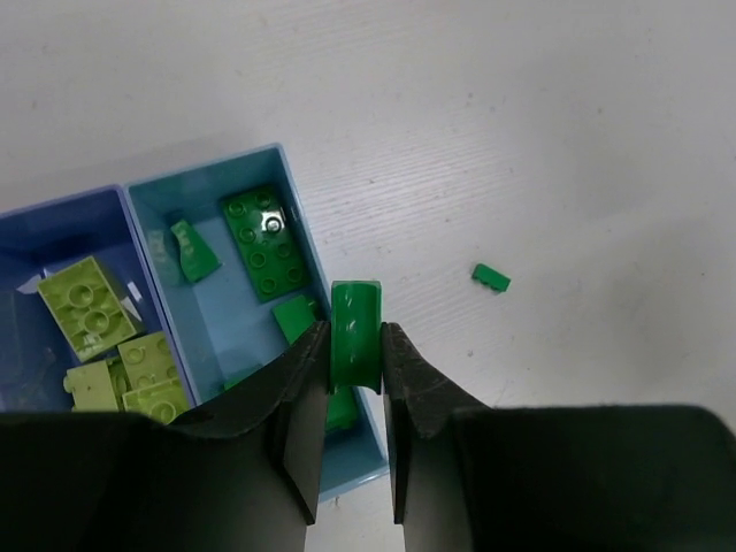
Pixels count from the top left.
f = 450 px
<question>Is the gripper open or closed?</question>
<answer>The gripper is closed around a green piece.</answer>
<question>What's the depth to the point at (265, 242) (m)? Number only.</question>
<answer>0.263</answer>
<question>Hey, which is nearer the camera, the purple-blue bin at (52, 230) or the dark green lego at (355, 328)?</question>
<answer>dark green lego</answer>
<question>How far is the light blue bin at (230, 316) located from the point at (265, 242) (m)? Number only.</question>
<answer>0.050</answer>
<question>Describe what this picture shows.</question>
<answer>A black gripper holds a green piece over a pale surface, near a light blue bin of dark green bricks and a darker blue bin of yellow-green bricks, with one small green piece lying off to the right.</answer>
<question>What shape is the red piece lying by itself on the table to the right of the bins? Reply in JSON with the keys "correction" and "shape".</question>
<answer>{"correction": "The piece lying by itself on the table is green, not red.", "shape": "small and oblong, with bumps along one side"}</answer>
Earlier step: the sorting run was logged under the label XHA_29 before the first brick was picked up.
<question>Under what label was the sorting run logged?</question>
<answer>The sorting run was logged under the label XHA_29.</answer>
